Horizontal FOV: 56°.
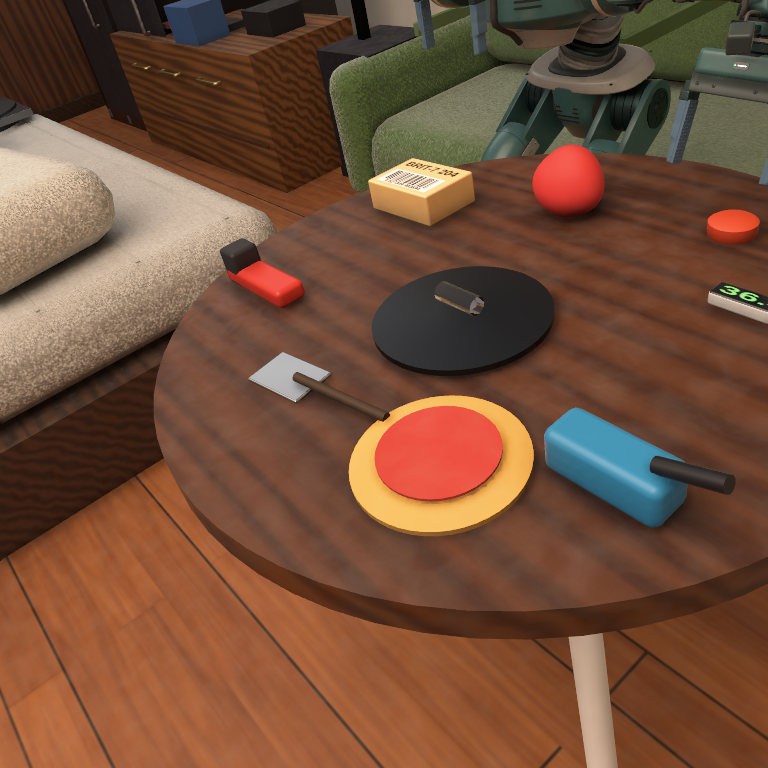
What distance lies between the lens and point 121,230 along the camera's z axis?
2.023m

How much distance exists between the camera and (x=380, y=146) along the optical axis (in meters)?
2.792

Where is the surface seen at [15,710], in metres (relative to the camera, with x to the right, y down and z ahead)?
(-0.745, 0.660, 1.454)

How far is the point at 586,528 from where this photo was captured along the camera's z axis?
611 mm

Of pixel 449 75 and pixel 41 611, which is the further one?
pixel 449 75

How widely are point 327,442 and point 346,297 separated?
0.924 feet

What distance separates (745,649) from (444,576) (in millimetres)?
950

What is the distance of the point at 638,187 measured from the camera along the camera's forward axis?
1069 millimetres

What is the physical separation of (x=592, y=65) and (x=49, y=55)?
451.7cm

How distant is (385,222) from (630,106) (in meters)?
0.797

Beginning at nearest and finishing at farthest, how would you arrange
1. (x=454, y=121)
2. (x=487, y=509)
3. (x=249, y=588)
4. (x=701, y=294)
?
(x=487, y=509), (x=701, y=294), (x=249, y=588), (x=454, y=121)

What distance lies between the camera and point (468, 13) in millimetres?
2419

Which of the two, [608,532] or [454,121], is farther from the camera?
[454,121]

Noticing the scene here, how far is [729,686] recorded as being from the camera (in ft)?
4.043

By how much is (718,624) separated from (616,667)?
0.688ft

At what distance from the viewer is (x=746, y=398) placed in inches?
27.27

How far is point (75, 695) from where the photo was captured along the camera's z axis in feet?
4.773

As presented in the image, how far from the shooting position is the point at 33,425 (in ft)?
5.732

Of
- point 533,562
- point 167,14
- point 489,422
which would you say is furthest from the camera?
point 167,14

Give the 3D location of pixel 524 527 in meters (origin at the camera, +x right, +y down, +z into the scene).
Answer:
(0.122, 0.124, 0.623)

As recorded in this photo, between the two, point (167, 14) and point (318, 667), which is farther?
point (167, 14)

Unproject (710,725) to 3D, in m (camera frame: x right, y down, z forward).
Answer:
(0.540, 0.565, 1.190)

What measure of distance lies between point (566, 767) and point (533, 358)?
2.541 ft
